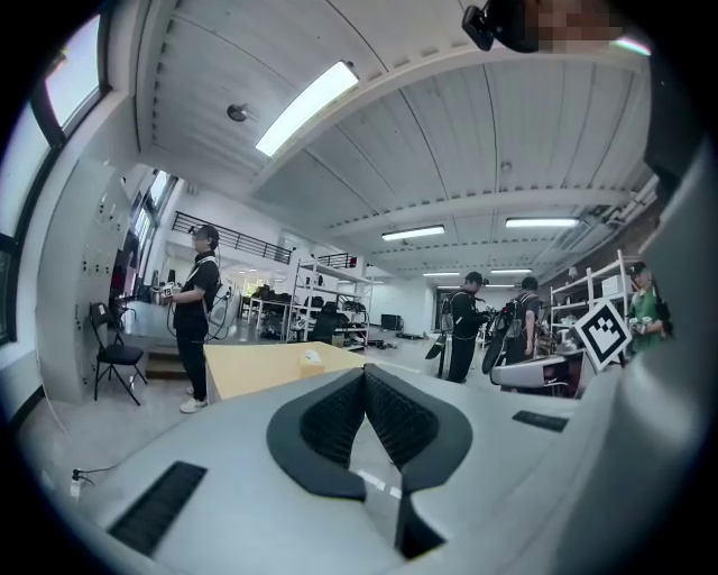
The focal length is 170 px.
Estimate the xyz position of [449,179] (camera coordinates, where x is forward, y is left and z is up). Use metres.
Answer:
(1.876, -1.156, 1.394)

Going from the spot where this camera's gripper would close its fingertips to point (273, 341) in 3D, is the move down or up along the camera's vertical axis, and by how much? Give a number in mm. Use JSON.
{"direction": "down", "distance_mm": 976}

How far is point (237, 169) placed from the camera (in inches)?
73.52

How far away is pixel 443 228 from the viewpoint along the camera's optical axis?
250.9 centimetres

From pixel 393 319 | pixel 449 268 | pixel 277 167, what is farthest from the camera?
pixel 393 319

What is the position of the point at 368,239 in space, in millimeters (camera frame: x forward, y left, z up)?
(4155, -179, 1132)

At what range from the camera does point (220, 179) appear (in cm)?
185.1

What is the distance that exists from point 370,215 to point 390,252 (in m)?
1.95

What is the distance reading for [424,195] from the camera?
2.30 m

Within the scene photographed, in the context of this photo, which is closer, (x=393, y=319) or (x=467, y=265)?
(x=467, y=265)

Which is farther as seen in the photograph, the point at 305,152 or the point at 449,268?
the point at 449,268

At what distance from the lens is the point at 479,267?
502.2cm

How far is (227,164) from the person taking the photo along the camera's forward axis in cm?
174.5

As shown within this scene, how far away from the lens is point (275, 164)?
1.67 meters

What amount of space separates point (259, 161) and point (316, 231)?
6.201 ft

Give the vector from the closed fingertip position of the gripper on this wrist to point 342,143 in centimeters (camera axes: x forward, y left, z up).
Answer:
(144.4, 21.5, 162.6)

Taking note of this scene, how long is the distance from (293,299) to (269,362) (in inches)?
97.96

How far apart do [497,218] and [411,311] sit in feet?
13.83

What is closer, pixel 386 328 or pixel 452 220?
pixel 452 220

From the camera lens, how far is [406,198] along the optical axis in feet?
7.97

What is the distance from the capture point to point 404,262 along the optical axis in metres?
5.34

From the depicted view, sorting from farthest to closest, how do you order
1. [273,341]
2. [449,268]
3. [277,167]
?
[449,268] > [273,341] > [277,167]

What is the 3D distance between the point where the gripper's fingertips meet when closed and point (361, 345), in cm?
429.8

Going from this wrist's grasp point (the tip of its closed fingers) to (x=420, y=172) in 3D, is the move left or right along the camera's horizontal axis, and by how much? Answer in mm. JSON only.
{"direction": "right", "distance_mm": 738}

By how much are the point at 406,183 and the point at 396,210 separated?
2.247ft

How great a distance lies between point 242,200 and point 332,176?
1520mm

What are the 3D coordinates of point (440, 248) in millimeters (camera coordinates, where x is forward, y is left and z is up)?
(4141, -2057, 945)
